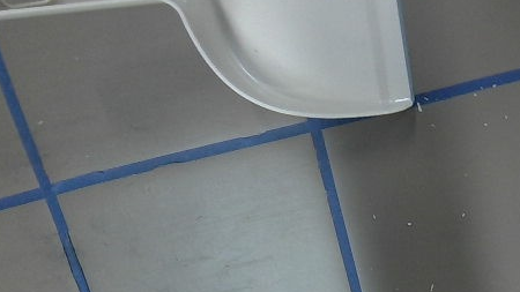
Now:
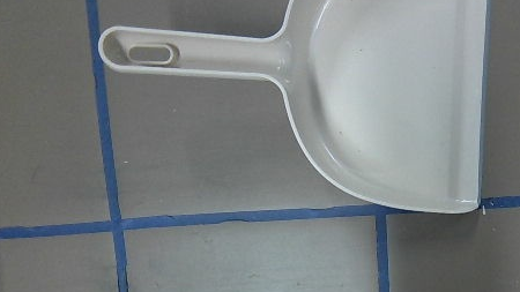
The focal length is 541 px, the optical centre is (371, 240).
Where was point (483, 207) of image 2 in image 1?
[418, 103]
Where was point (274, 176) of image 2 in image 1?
[198, 110]
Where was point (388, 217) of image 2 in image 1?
[324, 132]
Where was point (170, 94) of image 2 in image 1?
[69, 41]
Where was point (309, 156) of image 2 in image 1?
[224, 78]
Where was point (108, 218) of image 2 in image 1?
[36, 186]
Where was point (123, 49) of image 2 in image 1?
out of view
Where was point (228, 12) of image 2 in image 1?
out of view
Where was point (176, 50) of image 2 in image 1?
out of view
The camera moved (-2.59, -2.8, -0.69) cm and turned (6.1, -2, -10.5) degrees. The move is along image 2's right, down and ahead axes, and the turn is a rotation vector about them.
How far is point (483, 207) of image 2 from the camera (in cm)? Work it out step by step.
Match in image 1: (418, 103)
Lens distortion: small
Corrected for the turn = (418, 103) rotated by (-6.1, 2, 10.5) degrees = (455, 174)
Parallax in y = 174 - 207 = -33 px
Pixels from centre = 174 - 240 = -66 px
Depth = (focal length * move down - pixels from centre * move ahead) / parallax = (541 * (-2.8) - (-66) * (-0.69)) / (-33) = (-1514.8 - 45.54) / (-33) = -1560.34 / (-33) = 47.3 cm
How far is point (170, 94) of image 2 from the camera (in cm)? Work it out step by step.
Match in image 1: (69, 41)
Lens distortion: small
Corrected for the turn = (69, 41) rotated by (-6.1, 2, 10.5) degrees = (137, 60)
Parallax in y = 60 - 94 = -34 px
Pixels from centre = 60 - 240 = -180 px
Depth = (focal length * move down - pixels from centre * move ahead) / parallax = (541 * (-2.8) - (-180) * (-0.69)) / (-34) = (-1514.8 - 124.2) / (-34) = -1639 / (-34) = 48.2 cm
